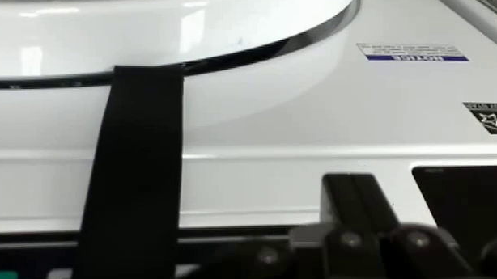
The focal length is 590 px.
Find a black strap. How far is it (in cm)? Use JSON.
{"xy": [125, 262], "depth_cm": 21.6}
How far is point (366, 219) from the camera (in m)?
0.14
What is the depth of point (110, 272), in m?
0.21
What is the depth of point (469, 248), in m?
0.24
